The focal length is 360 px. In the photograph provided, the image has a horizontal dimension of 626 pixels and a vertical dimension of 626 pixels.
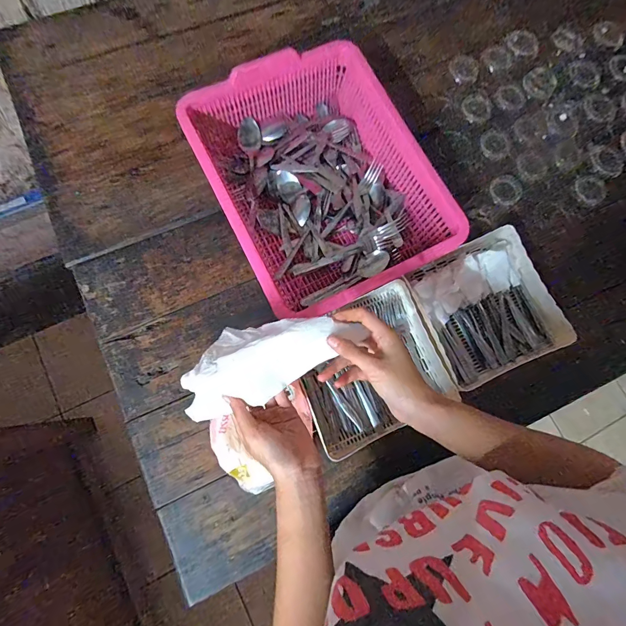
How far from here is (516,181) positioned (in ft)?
1.948

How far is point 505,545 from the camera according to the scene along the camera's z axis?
0.239m

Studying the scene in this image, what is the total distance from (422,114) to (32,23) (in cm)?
80.9

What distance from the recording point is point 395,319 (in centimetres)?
61.0

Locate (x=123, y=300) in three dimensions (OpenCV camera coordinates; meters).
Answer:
(-0.317, -0.020, 0.607)

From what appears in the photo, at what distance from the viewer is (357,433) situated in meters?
0.566

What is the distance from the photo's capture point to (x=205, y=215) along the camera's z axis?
2.093 feet

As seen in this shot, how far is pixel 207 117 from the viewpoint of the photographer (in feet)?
1.877

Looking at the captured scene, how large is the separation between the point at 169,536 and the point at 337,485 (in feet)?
0.835

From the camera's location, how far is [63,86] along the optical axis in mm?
698

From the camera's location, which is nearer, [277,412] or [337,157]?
[277,412]

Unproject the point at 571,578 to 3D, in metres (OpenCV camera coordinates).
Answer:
(0.141, 0.145, 0.199)

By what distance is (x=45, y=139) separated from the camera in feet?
2.203

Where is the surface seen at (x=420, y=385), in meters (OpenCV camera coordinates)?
(0.099, 0.067, 0.336)

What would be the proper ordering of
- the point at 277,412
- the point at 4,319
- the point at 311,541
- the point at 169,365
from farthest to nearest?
the point at 4,319 → the point at 169,365 → the point at 277,412 → the point at 311,541

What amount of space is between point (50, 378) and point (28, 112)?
0.981 m

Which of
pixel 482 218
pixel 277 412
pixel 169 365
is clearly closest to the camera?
pixel 277 412

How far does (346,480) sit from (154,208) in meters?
0.558

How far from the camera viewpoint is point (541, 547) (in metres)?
0.220

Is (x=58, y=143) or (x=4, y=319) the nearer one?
(x=58, y=143)

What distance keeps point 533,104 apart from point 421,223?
302mm

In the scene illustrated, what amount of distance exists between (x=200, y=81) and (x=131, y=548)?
1.167m

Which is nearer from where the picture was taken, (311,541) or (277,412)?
(311,541)
